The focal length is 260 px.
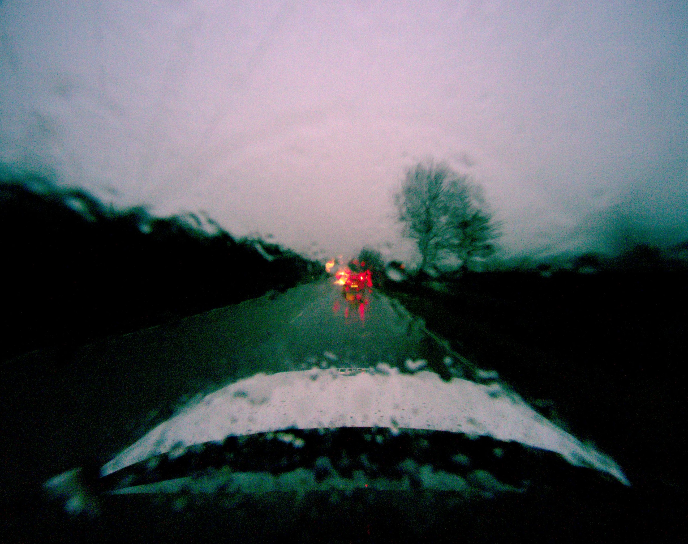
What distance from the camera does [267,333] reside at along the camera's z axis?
648 centimetres

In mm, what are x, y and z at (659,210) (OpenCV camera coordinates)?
(6619, -1258, 5487)

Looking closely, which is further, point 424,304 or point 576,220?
point 424,304

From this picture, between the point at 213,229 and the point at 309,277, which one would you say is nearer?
the point at 213,229

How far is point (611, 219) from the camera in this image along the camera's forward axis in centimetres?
582

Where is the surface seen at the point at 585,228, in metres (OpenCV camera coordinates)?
(5.79, -1.02, 6.29)

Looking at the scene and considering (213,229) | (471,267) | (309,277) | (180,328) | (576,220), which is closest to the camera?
(576,220)

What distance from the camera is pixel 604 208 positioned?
5.86 m

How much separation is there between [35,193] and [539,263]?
18.8 meters

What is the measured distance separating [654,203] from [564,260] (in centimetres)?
395

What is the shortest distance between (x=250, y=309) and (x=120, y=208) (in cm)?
856

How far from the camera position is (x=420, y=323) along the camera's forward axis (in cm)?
747

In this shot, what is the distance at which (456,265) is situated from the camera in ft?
59.7

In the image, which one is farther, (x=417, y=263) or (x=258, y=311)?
(x=417, y=263)

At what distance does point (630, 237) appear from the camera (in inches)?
221

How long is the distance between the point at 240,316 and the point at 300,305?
302cm

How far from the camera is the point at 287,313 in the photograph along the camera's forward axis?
32.0 feet

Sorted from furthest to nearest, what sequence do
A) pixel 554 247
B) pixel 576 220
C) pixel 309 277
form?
pixel 309 277
pixel 554 247
pixel 576 220

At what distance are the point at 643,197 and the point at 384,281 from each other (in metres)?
35.1

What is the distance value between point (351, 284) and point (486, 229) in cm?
949

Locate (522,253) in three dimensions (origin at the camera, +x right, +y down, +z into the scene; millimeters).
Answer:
(6930, -663, 10264)

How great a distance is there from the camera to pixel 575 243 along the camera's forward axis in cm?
656

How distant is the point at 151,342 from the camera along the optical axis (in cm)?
585
